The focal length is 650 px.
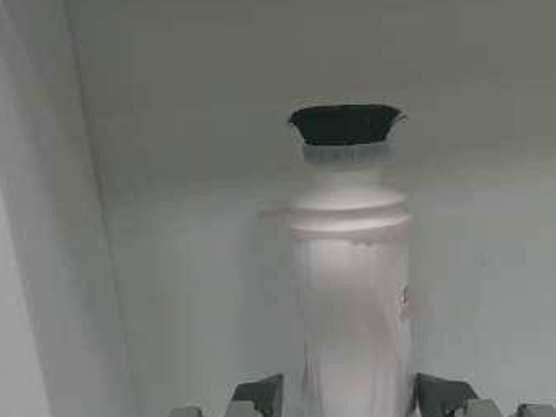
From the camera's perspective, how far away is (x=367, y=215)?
0.171m

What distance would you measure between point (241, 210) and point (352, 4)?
0.277 ft

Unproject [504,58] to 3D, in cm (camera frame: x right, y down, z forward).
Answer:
(8.5, -5.6, 23.7)

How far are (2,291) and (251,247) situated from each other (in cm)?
10.2

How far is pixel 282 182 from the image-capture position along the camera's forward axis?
23.9cm

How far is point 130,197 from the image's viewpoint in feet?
0.777

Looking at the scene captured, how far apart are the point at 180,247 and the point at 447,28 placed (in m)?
0.127

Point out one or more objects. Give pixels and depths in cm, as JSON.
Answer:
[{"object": "black cap", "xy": [345, 126], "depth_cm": 18.4}]

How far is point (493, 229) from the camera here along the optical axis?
0.244m

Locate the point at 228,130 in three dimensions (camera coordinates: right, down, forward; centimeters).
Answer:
(-1.7, -2.8, 23.6)

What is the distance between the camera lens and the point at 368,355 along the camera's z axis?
17.3 centimetres

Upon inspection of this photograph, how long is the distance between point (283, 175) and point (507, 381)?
124 millimetres

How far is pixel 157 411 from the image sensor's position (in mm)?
247

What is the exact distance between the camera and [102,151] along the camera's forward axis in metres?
0.234

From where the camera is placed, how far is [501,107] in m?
0.239
